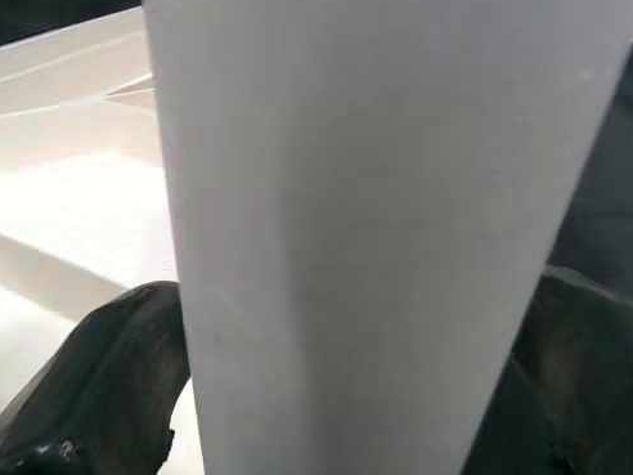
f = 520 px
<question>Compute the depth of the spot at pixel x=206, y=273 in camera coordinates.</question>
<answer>2.4 inches from the camera.</answer>
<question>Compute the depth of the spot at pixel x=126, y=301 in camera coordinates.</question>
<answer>2.9 inches from the camera.</answer>
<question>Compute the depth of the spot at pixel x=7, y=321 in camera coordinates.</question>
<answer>7.2 inches from the camera.</answer>
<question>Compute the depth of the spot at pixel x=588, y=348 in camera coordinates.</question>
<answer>2.7 inches from the camera.</answer>
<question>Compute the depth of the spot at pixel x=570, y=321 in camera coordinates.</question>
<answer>2.9 inches from the camera.</answer>
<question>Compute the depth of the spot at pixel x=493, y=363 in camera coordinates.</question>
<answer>2.6 inches from the camera.</answer>
